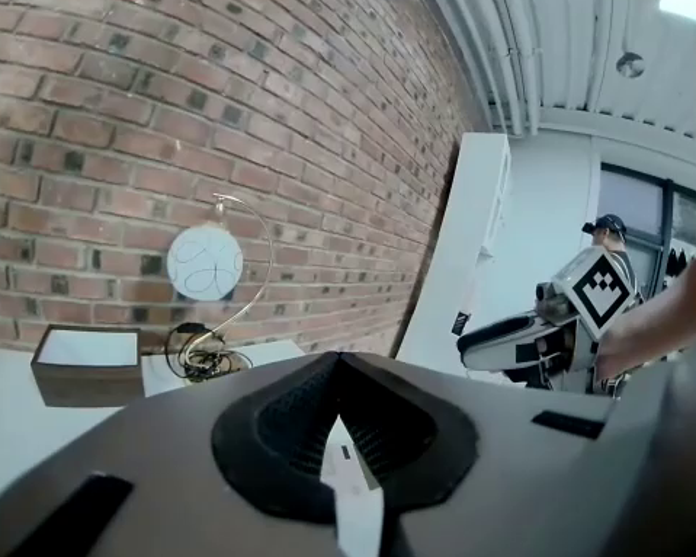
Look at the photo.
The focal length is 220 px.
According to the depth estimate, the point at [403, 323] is 143 cm from the camera.
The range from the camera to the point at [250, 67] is 32 cm.
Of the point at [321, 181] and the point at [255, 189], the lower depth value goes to the point at [255, 189].
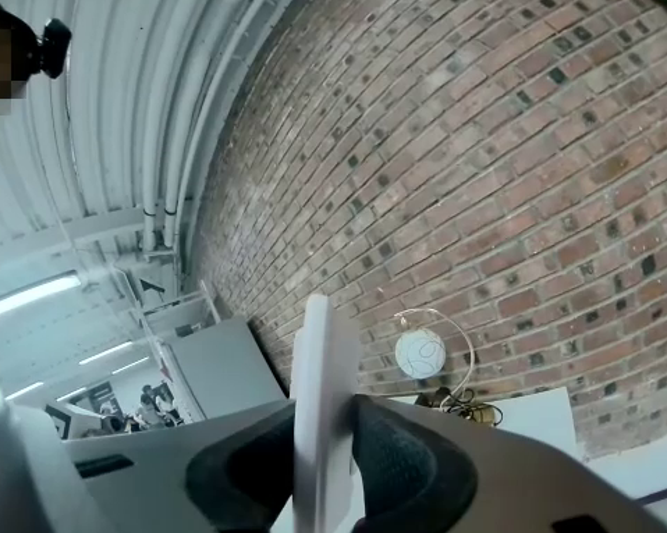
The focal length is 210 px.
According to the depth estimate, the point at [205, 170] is 141 cm from the camera.
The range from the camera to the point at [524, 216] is 38 cm.
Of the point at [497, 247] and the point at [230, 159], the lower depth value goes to the point at [497, 247].
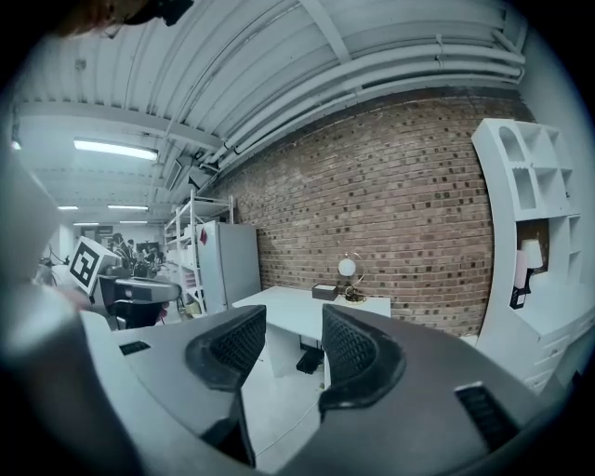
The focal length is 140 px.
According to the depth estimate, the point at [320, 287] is 118 cm from the camera.
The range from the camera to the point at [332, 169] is 121 cm.
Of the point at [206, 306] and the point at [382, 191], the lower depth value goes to the point at [382, 191].
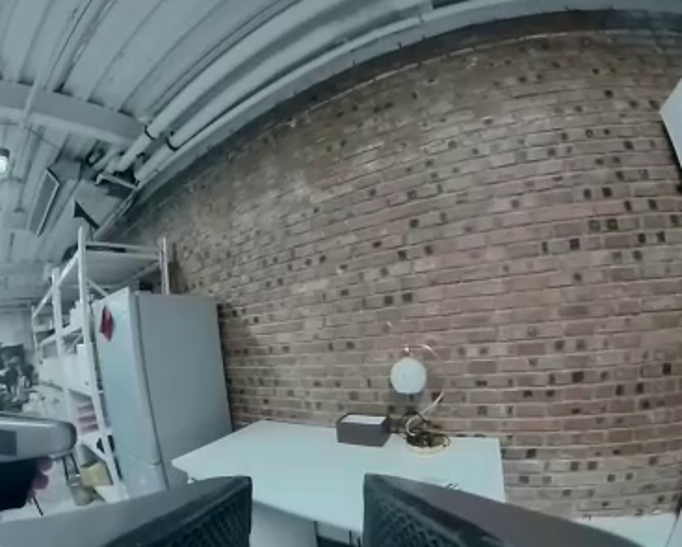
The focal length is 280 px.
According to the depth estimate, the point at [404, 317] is 114 cm from the camera.
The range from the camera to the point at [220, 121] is 151 cm.
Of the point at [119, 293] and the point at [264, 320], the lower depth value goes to the point at [119, 293].
